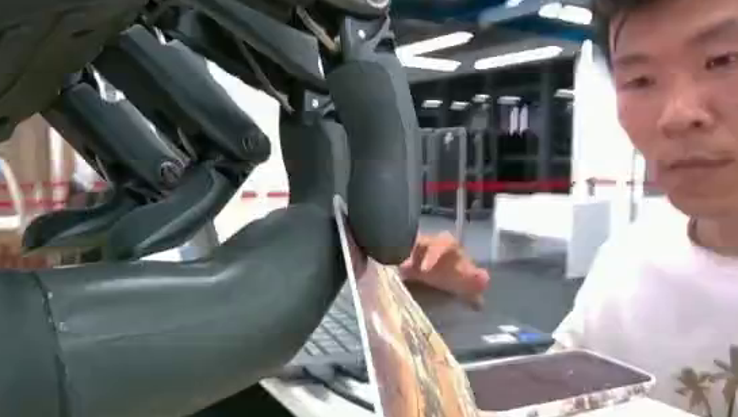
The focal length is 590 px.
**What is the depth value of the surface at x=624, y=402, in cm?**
Roughly 39.9 cm.

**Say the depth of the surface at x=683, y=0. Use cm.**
I'd say 45.2 cm.

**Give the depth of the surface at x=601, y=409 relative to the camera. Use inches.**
Looks like 15.3 in.

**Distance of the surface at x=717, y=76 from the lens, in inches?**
Estimated at 17.9 in.

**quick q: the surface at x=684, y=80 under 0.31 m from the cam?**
No

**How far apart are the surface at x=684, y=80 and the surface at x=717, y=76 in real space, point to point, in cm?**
About 2.1 cm, straight-line.

